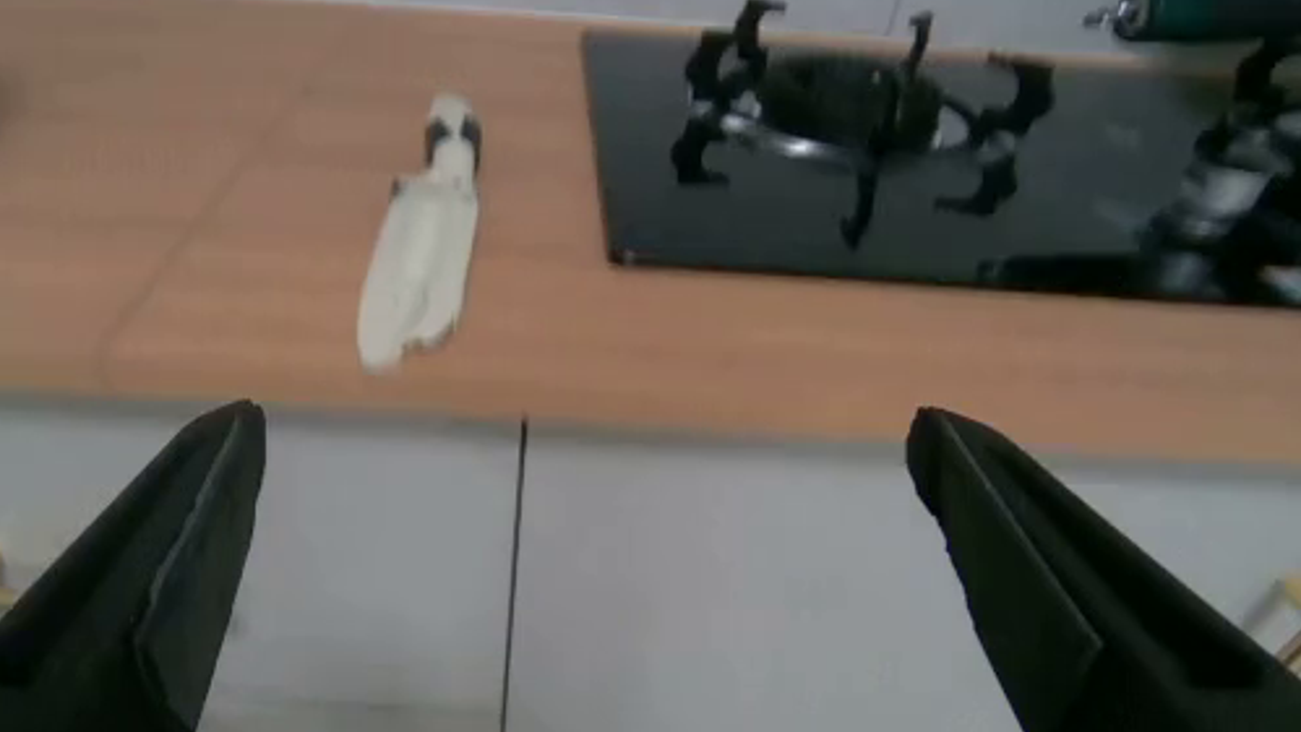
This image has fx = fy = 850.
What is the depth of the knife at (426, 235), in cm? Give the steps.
Physical size ≈ 3.8 cm
Edges: (385, 224), (473, 249)
Size in pixels = √((473 - 385)² + (249 - 224)²) = 91 px
Distance = focal length · physical size / size in pixels = 850 · 3.8 / 91 = 35.5 cm
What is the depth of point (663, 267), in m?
0.37
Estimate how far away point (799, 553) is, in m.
0.35
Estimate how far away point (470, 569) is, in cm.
35.8
